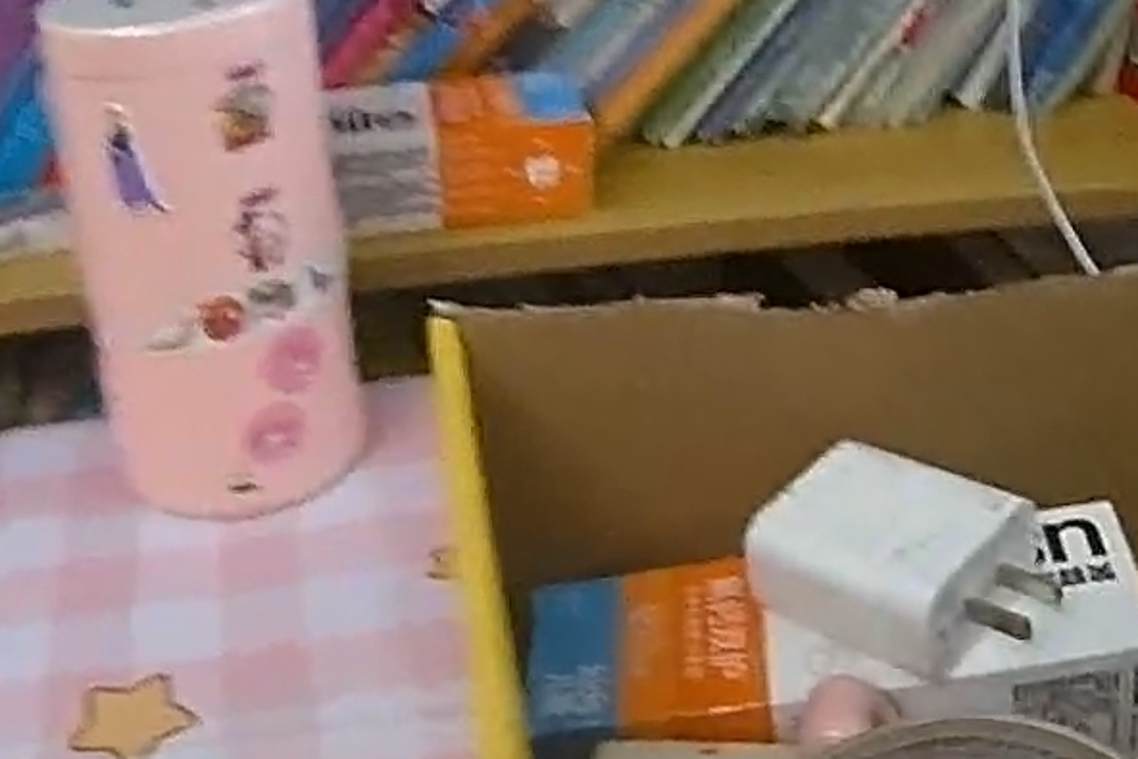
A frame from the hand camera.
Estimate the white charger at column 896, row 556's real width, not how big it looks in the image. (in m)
0.063 m.
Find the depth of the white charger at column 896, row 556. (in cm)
30.4 cm.
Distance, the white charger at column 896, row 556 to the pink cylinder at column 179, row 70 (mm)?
230 mm.
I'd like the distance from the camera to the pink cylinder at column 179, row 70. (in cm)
36.7 cm.
